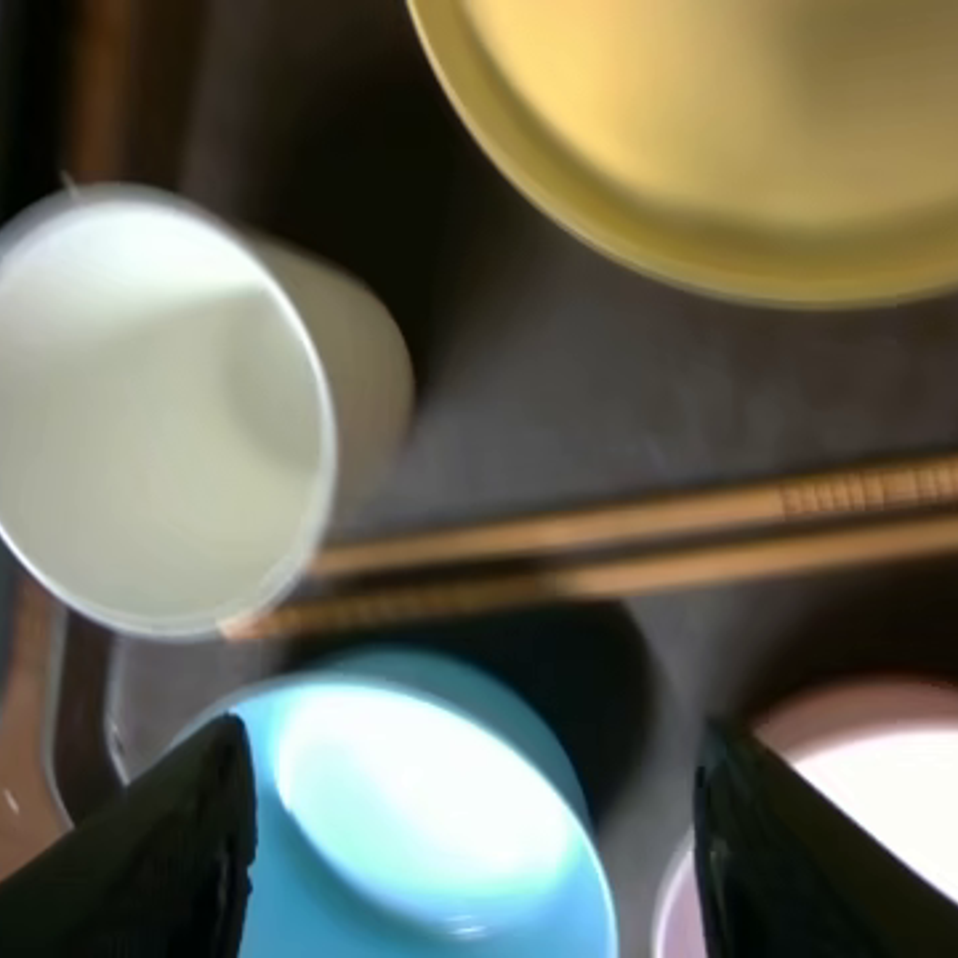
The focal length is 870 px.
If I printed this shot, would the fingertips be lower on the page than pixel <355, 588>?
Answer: Yes.
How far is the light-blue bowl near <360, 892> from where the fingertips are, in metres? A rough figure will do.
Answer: About 0.19m straight-line.
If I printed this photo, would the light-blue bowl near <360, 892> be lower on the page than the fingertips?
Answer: Yes.
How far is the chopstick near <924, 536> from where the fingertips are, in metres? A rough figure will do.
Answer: About 0.16m straight-line.
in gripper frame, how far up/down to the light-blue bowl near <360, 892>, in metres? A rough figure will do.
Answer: Shift 0.15m down.
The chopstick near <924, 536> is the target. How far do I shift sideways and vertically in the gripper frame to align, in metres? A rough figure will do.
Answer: Go 0.11m right and 0.03m down.
